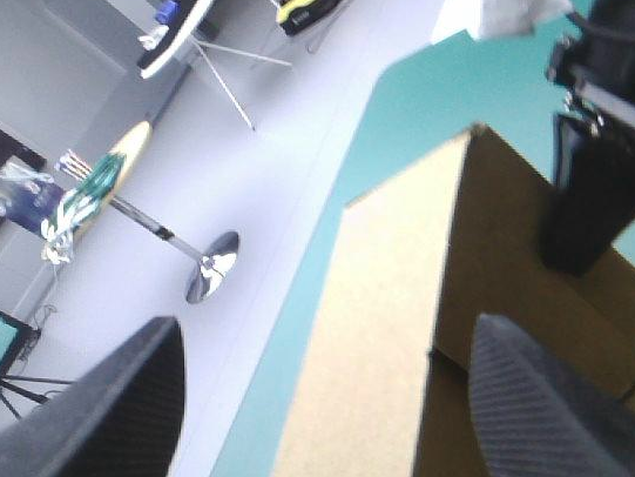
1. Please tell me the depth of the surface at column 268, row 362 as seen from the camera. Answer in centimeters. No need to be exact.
Roughly 65 cm from the viewpoint.
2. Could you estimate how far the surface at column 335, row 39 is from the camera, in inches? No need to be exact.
Roughly 131 in from the viewpoint.
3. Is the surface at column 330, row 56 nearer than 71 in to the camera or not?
no
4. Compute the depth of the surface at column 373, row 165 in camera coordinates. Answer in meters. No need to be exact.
I'd say 0.71 m.
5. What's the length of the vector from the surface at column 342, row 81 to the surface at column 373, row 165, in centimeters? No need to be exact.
That's roughly 232 cm.
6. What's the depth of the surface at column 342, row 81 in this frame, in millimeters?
2919 mm or so.
